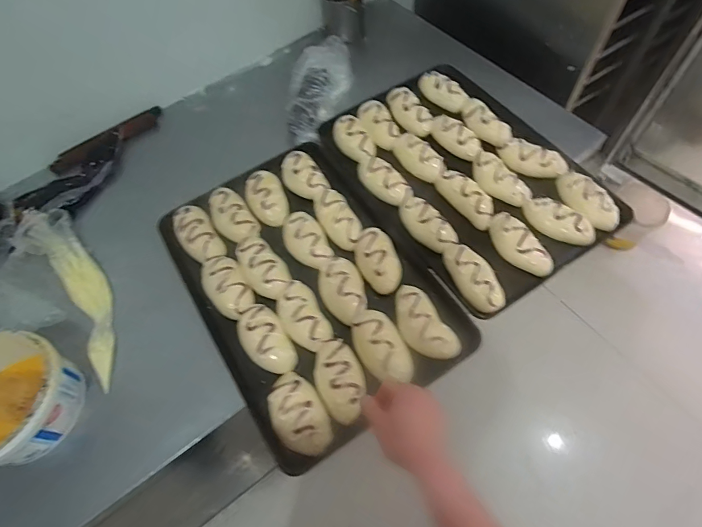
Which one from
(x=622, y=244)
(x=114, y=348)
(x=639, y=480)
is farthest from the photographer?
(x=622, y=244)

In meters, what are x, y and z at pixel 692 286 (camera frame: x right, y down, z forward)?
(1.430, 0.096, 1.768)

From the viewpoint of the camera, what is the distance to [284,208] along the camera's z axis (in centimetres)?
91.1

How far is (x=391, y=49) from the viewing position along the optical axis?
4.073 ft

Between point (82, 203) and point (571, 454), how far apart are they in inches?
67.56

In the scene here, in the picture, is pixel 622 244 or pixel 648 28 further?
pixel 622 244

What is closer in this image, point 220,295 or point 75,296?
point 220,295

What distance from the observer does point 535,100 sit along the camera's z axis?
122.9 cm

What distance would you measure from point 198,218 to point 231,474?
0.66 metres

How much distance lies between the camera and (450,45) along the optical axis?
123.9 centimetres

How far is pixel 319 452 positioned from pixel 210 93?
950mm

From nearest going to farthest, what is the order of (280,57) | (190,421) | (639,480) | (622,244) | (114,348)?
(190,421) → (114,348) → (280,57) → (639,480) → (622,244)

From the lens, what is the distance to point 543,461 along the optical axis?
5.141 feet

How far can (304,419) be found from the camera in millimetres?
668

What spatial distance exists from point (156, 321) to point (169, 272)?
103 mm

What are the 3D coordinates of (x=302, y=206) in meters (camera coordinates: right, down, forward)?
(-0.107, -0.126, 0.929)

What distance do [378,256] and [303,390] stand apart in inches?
10.99

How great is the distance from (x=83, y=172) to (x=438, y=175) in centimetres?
85.2

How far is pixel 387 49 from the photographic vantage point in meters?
1.24

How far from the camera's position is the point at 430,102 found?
1.02 meters

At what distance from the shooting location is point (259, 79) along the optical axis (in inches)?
44.82

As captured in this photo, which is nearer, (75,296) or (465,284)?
(465,284)

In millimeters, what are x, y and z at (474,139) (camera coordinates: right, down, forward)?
(275, -275, 939)
